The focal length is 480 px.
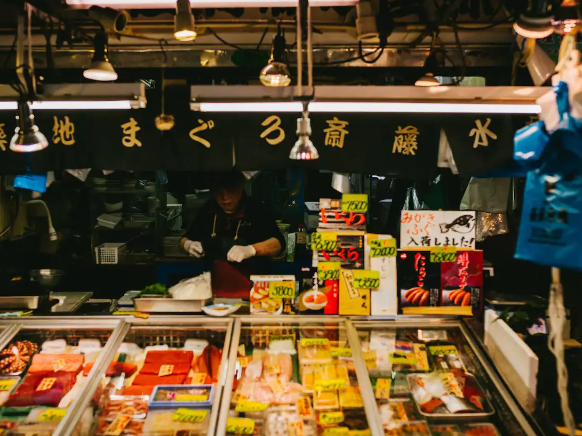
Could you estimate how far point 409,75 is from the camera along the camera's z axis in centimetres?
588

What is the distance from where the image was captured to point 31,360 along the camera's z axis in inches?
172

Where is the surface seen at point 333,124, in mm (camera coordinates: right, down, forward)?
(457, -1021, 5243)

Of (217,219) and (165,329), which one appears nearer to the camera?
(165,329)

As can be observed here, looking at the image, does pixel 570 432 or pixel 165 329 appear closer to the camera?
pixel 570 432

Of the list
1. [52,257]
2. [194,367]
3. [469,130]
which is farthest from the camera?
[52,257]

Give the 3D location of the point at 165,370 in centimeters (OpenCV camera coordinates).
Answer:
(-111, 136, 419)

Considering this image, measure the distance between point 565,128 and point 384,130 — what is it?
255cm

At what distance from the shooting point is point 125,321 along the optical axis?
456cm

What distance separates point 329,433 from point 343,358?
0.98 meters

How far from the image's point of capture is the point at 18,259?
8084mm

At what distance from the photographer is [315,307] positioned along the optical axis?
4652 mm

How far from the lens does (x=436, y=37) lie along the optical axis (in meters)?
4.28

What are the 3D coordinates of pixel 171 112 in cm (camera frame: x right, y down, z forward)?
(-132, -116, 524)

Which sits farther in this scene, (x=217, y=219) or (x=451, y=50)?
(x=217, y=219)

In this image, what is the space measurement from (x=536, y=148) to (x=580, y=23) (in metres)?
1.02

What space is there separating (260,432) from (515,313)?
8.00 feet

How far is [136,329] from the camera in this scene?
14.9 ft

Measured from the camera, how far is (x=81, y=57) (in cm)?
537

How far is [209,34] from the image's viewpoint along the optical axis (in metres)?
5.19

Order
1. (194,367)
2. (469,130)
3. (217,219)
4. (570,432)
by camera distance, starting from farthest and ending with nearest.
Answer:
(217,219) > (469,130) > (194,367) > (570,432)

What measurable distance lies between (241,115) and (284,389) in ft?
9.46

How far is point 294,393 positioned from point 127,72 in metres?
4.12
